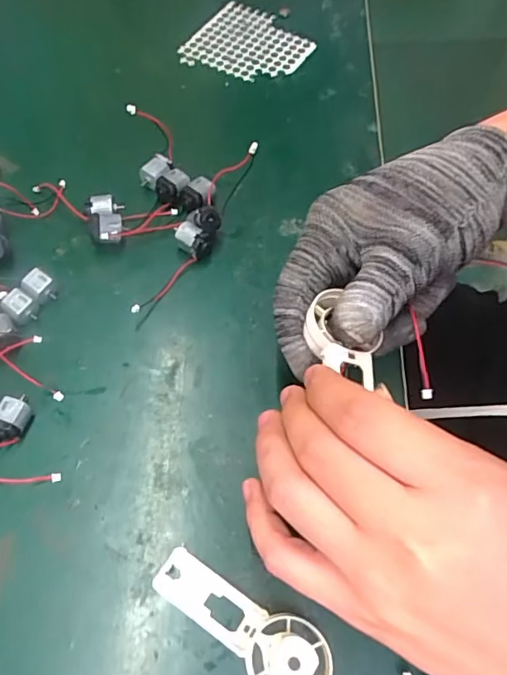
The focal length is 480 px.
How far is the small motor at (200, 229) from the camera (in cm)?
33.9
